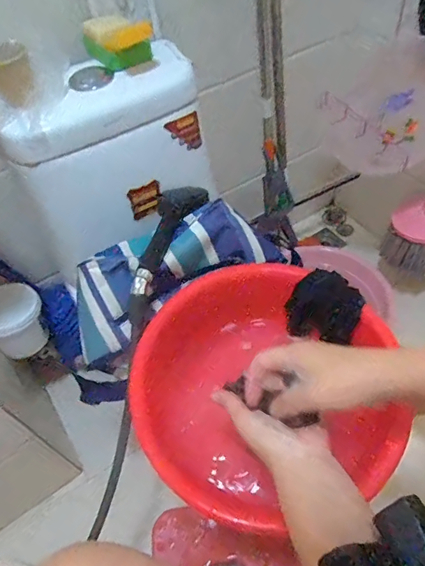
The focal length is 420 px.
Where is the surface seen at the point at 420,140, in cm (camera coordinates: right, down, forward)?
(51.3, -35.2, 103.3)

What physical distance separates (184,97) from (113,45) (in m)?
0.131

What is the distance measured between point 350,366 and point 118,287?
1.145 ft

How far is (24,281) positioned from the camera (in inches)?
35.83

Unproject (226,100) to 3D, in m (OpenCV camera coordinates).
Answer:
(0.034, -0.431, 0.986)

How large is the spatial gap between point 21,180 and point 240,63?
1.750 ft

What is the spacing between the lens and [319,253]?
1.182 m

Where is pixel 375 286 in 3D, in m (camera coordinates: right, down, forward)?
(0.445, 0.010, 1.142)

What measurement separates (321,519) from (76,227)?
74.2 centimetres

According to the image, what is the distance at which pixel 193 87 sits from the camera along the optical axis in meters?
0.704

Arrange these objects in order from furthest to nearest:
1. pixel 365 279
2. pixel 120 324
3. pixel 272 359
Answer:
1. pixel 365 279
2. pixel 120 324
3. pixel 272 359

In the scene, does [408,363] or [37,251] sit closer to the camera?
[408,363]

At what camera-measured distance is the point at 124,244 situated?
24.45 inches

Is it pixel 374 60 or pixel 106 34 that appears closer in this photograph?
pixel 106 34

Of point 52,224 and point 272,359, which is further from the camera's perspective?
point 52,224

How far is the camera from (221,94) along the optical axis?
0.979m

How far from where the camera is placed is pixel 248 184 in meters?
1.094

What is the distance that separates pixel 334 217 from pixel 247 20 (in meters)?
0.717

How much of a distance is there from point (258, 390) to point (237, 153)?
2.621 feet

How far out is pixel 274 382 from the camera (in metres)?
0.412

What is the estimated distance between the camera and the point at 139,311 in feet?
1.987

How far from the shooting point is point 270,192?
109.8 centimetres

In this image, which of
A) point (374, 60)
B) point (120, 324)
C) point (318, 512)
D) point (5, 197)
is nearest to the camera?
point (318, 512)
